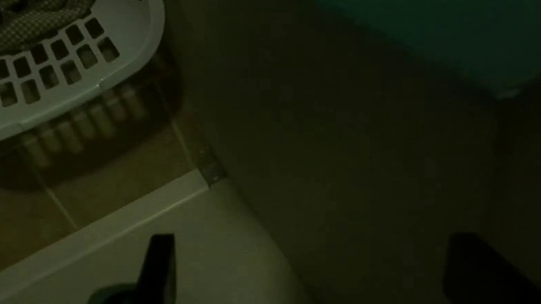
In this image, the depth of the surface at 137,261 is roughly 98 centimeters.
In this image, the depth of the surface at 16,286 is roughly 94 centimeters.
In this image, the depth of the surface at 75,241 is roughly 101 centimeters.
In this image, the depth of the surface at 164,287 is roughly 12 centimeters.
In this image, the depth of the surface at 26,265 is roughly 98 centimeters.
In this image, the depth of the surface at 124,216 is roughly 104 centimeters.
